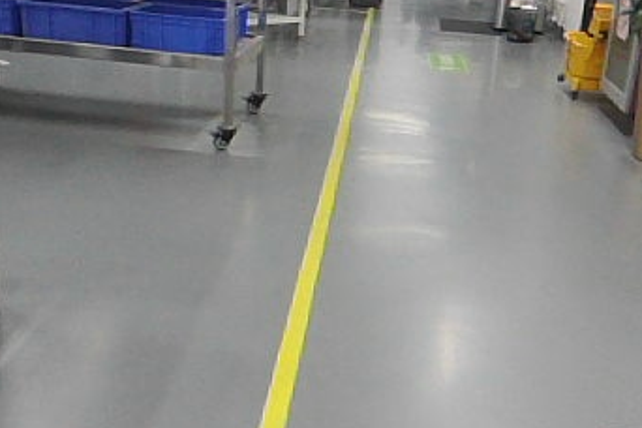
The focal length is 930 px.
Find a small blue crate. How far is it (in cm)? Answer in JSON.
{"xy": [74, 14], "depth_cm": 398.1}
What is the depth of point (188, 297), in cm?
263.1
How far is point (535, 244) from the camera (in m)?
3.244
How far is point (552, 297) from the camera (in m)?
2.828
